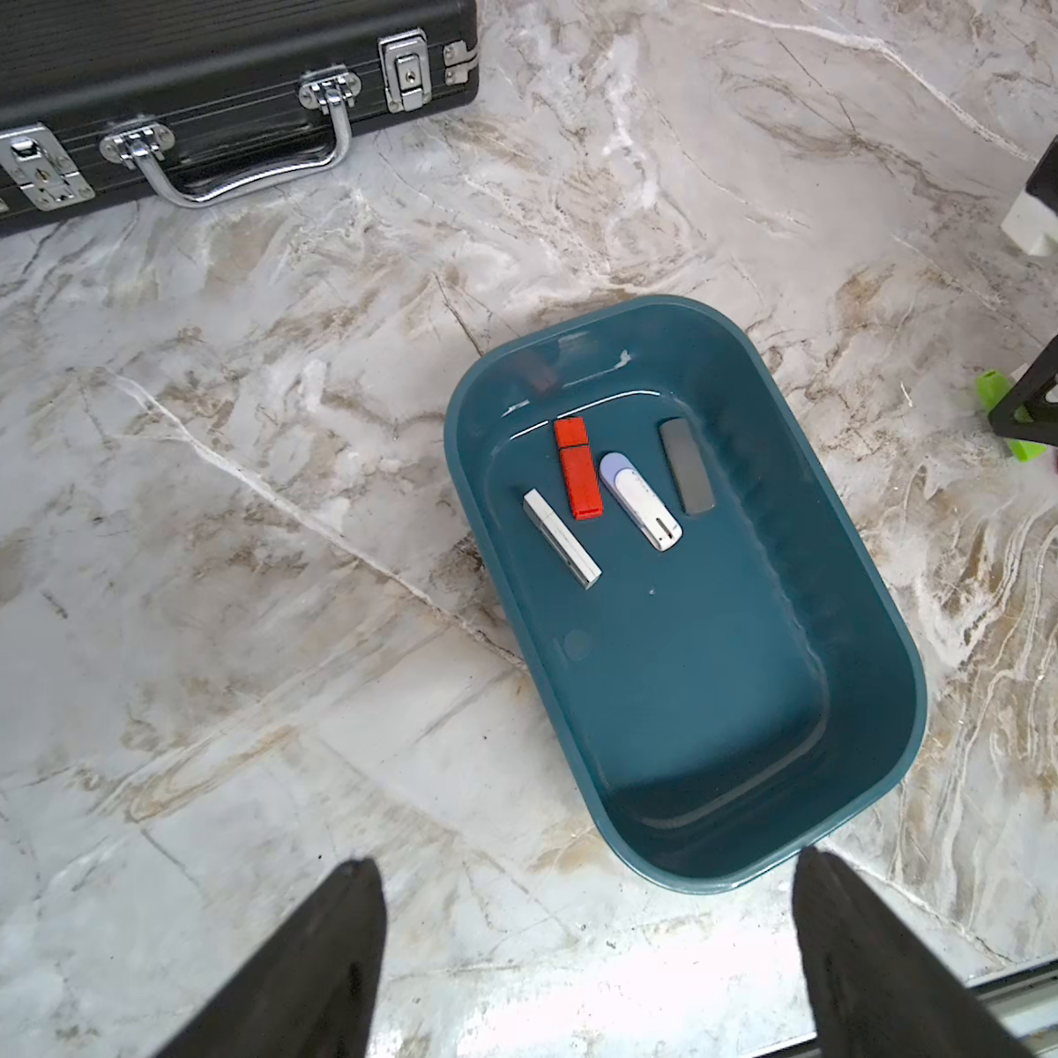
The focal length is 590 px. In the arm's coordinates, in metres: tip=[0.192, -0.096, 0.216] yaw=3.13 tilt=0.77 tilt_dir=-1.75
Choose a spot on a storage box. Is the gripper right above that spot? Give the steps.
Storage box: pixel (714, 696)
Spot straight below the gripper: (524, 781)
Offset right in the image ≈ 0.098 m
Offset up in the image ≈ 0.038 m
Image right, in the arm's axes = (cos(yaw), sin(yaw)) = (cos(3.13), sin(3.13)) = (-1.000, 0.012)
Image up, in the arm's axes = (-sin(yaw), cos(yaw)) = (-0.012, -1.000)
Move = offset right × image right + offset up × image up = 0.098 × (-1.000, 0.012) + 0.038 × (-0.012, -1.000) = (-0.098, -0.037) m
Goal = tip + move = (0.192, -0.096) + (-0.098, -0.037) = (0.094, -0.133) m
Length of the move = √((-0.098)² + (-0.037)²) = 0.105 m
Lined up (within 0.02 m)? 0.105 ≥ 0.02, so no
